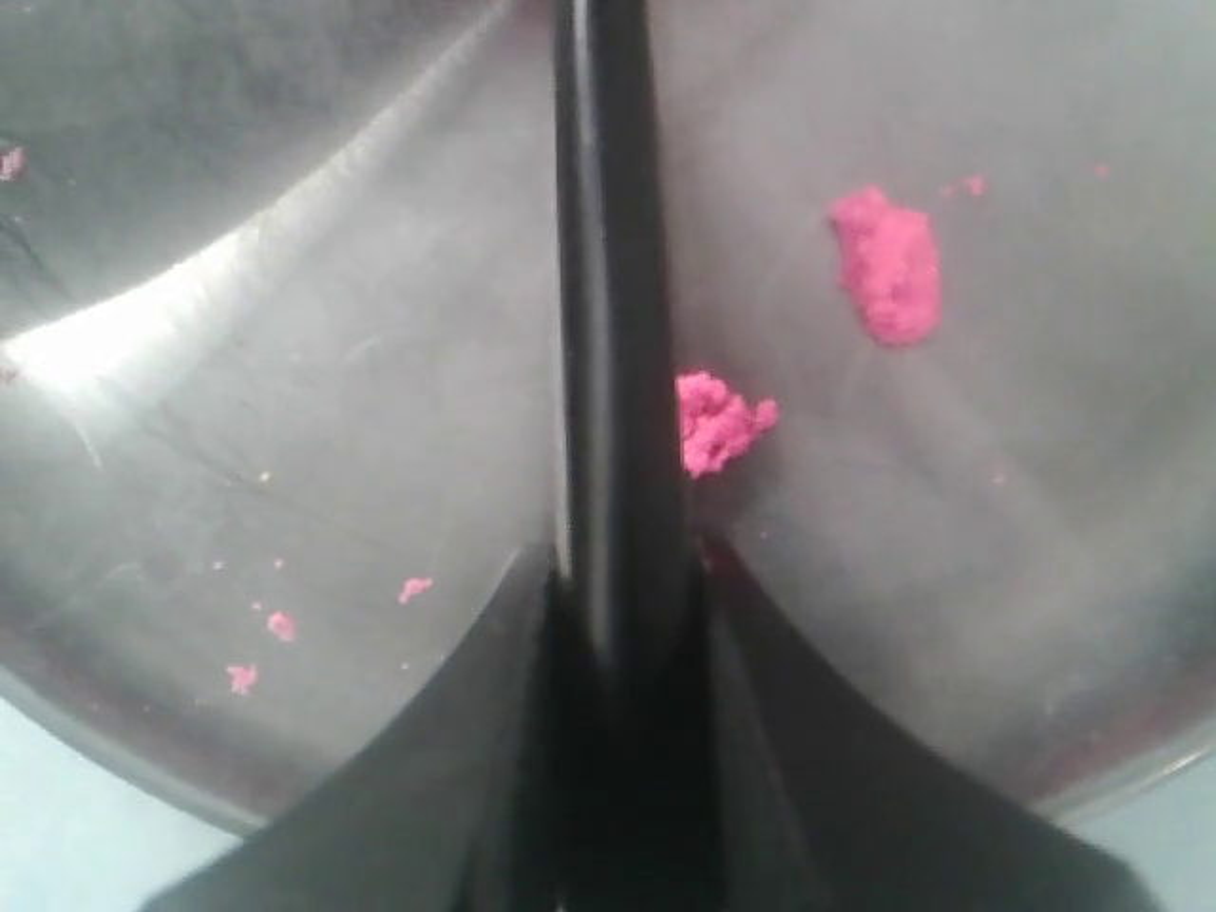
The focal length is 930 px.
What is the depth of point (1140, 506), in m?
0.13
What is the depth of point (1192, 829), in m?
0.13
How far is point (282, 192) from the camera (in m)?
0.14
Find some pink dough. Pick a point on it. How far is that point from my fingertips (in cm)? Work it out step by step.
Where the fingertips would meet: pixel (617, 673), depth ≈ 12.0 cm
Pink dough: pixel (888, 246), depth ≈ 13.4 cm
Ahead = object depth − fingertip depth = 13.4 − 12.0 = 1.4 cm
Right of the fingertips ≈ 3.9 cm
Down from the fingertips ≈ -5.7 cm
Distance = √(ahead² + right² + down²) = √(1.4² + 3.9² + (-5.7)²) = 7.0 cm
